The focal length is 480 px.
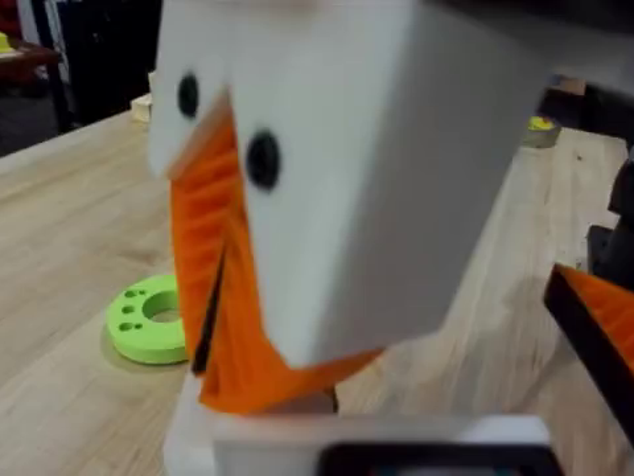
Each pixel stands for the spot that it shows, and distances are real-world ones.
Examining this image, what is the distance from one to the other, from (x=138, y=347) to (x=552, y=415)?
300 millimetres

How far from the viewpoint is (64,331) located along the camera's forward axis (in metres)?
0.38

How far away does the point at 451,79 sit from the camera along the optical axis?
0.07m

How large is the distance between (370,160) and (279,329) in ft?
0.12

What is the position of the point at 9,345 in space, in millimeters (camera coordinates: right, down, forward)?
(-228, 80, 362)

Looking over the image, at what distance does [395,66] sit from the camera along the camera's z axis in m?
0.07

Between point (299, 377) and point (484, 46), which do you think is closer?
point (484, 46)

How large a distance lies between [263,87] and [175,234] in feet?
0.24

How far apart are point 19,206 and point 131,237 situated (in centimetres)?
14.0

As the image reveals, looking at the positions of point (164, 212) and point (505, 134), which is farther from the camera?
point (164, 212)

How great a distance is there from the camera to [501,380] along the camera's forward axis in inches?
14.37

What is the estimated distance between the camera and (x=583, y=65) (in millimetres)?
79

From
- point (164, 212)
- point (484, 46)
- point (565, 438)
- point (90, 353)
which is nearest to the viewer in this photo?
point (484, 46)

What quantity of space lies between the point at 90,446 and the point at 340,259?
290mm

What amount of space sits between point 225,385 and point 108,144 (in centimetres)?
64.2

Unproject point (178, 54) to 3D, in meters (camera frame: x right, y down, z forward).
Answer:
(-0.036, -0.048, 0.128)

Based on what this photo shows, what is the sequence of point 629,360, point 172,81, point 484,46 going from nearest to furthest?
1. point 484,46
2. point 629,360
3. point 172,81

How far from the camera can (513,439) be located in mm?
96

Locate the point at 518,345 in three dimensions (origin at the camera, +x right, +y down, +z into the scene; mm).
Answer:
(168, 90, 397)

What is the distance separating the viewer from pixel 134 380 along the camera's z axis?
1.127ft

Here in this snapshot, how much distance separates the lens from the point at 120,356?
14.18 inches

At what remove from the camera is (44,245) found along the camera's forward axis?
47.0cm

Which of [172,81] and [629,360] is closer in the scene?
[629,360]
